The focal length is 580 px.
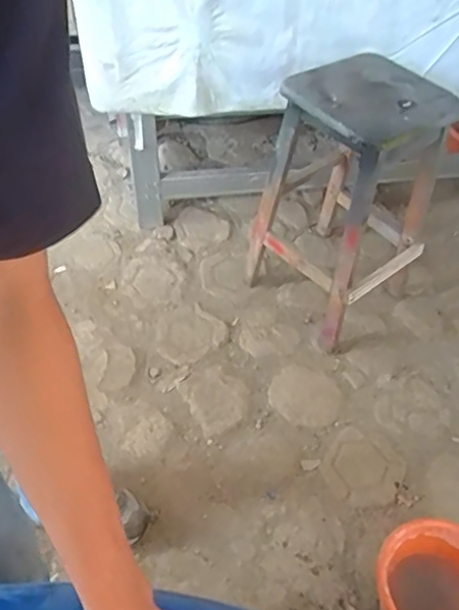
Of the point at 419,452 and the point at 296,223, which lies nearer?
the point at 419,452

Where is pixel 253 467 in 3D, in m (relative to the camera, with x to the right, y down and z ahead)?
(0.053, 0.362, 1.266)

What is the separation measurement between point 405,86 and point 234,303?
2.156 feet

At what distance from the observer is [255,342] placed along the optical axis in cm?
145.7

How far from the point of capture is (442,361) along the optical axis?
4.761 feet

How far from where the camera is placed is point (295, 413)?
1.332 m

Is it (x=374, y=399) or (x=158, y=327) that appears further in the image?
(x=158, y=327)

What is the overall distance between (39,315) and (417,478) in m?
1.087

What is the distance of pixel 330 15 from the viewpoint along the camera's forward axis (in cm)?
124.4

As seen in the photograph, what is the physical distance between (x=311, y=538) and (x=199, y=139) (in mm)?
1229

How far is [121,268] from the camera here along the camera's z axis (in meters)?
1.631

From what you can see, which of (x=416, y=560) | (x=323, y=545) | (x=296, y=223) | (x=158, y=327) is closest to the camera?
(x=416, y=560)

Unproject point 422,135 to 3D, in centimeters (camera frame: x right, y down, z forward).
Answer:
(43.6, -38.2, 130.6)

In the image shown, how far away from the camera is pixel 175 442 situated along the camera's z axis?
52.46 inches

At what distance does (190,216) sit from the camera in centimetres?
182.9

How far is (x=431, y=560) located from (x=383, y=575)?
0.127m

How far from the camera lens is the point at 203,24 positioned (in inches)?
49.88

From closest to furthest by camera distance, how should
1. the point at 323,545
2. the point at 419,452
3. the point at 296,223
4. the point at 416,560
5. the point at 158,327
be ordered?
the point at 416,560
the point at 323,545
the point at 419,452
the point at 158,327
the point at 296,223

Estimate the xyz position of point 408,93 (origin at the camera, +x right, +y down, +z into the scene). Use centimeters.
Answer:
(36.1, -42.7, 117.0)

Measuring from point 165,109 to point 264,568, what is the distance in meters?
1.050

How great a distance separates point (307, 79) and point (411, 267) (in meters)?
0.684

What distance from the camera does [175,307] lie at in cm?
156.4

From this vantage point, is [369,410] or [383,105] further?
[369,410]
